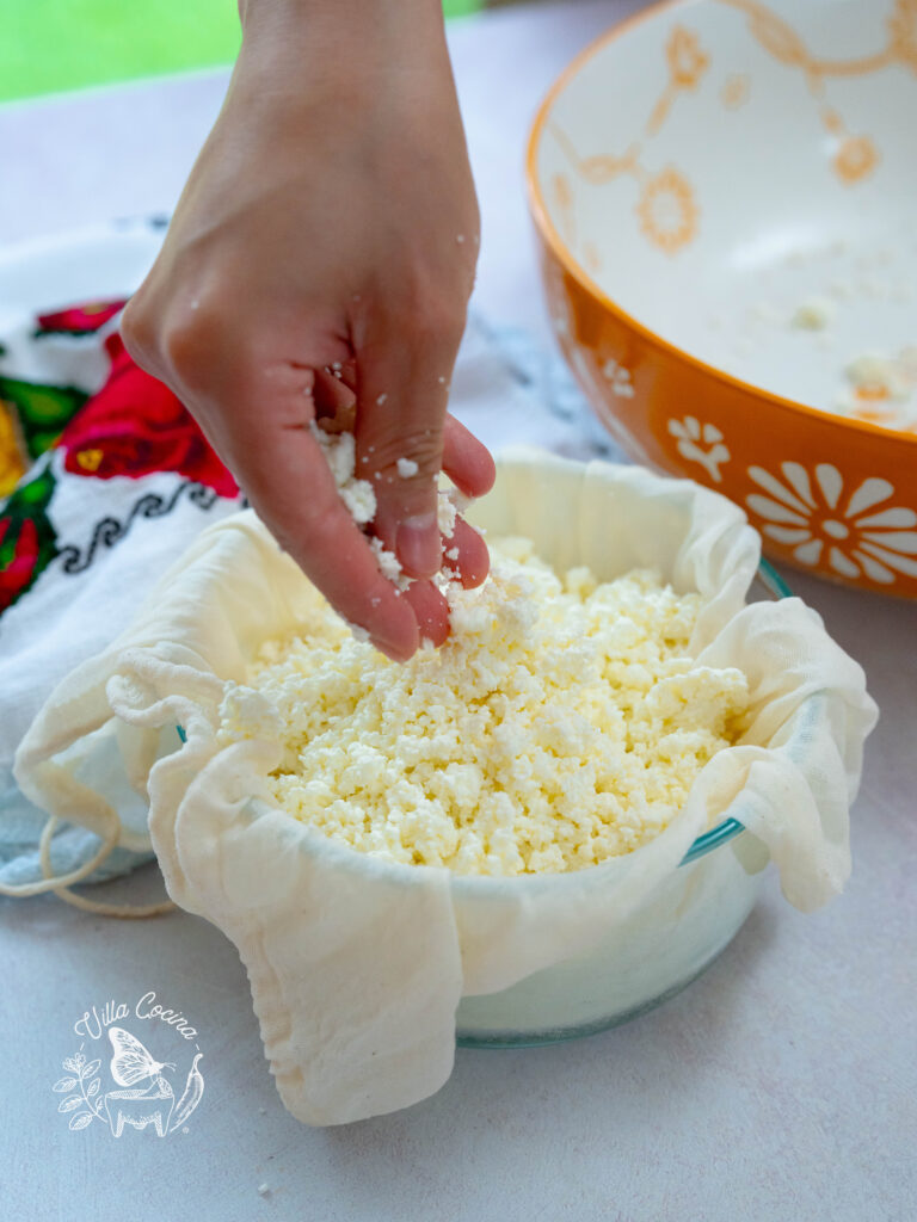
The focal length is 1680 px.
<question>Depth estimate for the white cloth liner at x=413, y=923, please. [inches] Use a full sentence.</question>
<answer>From the lens, the white cloth liner at x=413, y=923 is about 18 inches away.</answer>
